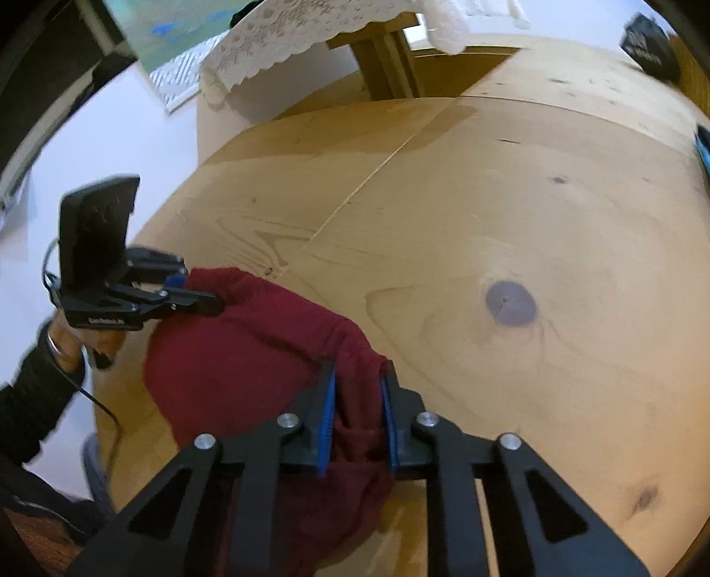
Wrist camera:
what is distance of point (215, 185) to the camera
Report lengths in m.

0.472

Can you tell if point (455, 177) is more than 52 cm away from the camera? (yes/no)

No

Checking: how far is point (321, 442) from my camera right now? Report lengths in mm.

74

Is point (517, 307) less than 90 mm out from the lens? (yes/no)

No

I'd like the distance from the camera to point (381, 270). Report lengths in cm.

19.3

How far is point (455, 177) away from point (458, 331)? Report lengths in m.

0.150

